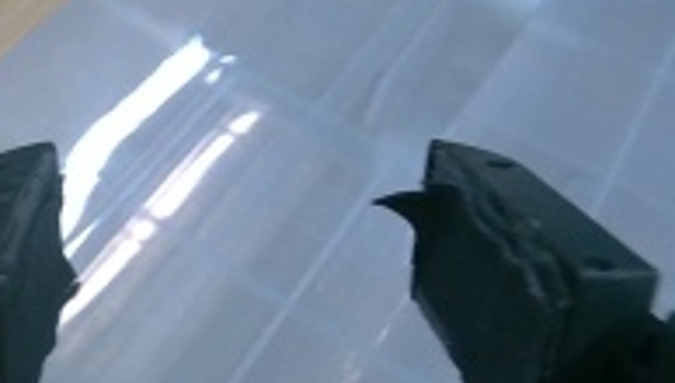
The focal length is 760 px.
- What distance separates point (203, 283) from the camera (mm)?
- Looks like 344 millimetres.
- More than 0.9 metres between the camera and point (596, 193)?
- No.
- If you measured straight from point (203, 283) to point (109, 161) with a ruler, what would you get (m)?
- Just about 0.084 metres.
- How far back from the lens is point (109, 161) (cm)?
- Maybe 37.3 centimetres.
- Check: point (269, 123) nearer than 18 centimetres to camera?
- No.
